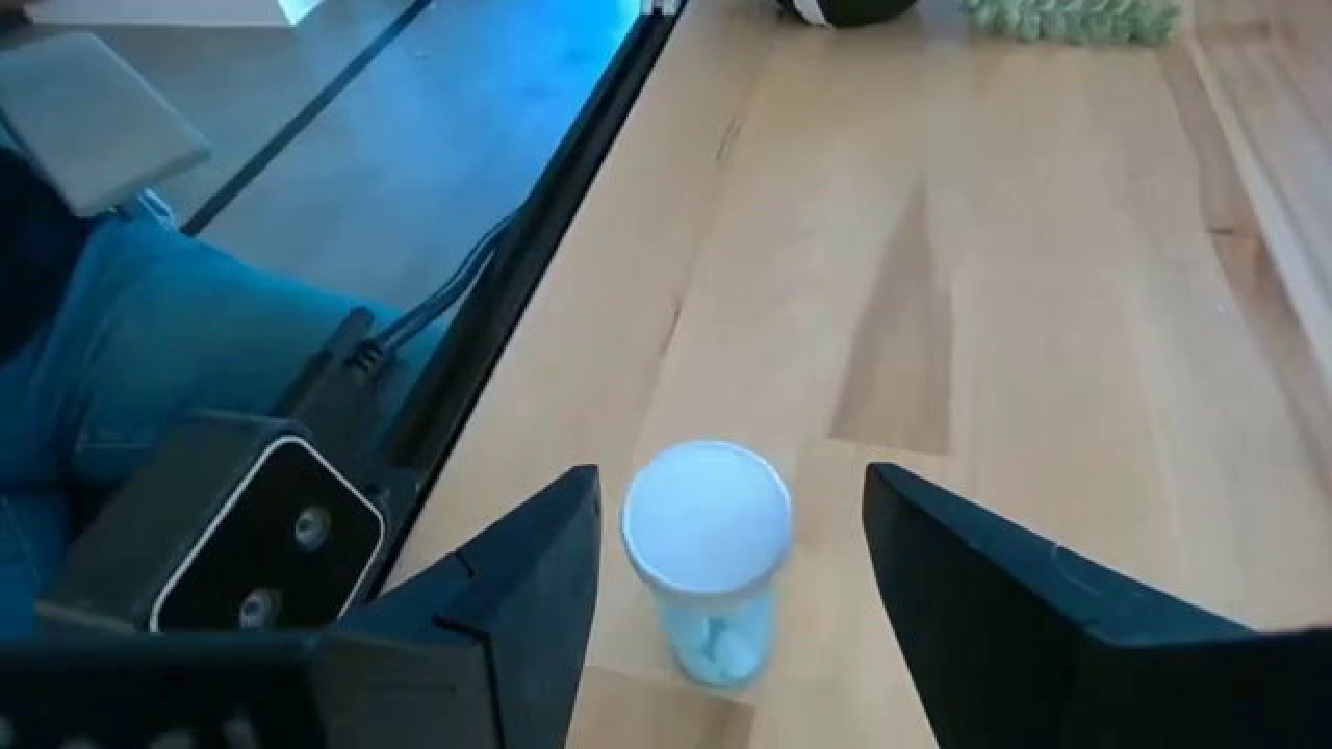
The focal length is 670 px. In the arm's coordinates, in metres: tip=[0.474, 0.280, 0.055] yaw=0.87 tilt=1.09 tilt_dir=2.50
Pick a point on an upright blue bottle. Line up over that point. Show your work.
Upright blue bottle: pixel (708, 560)
Where the gripper would land: (745, 488)
Offset right in the image ≈ -0.006 m
Offset up in the image ≈ -0.016 m
Image right, in the arm's axes = (cos(yaw), sin(yaw)) = (cos(0.87), sin(0.87)) = (0.645, 0.764)
Image up, in the arm's axes = (-sin(yaw), cos(yaw)) = (-0.764, 0.645)
Move = offset right · image right + offset up · image up = -0.006 · (0.645, 0.764) + (-0.016) · (-0.764, 0.645) = (0.008, -0.015) m
New position = tip + move = (0.474, 0.280) + (0.008, -0.015) = (0.482, 0.265) m
Length of the move = √(0.008² + (-0.015)²) = 0.017 m
Lined up before moving (within 0.02 m)? 0.017 < 0.02, so yes
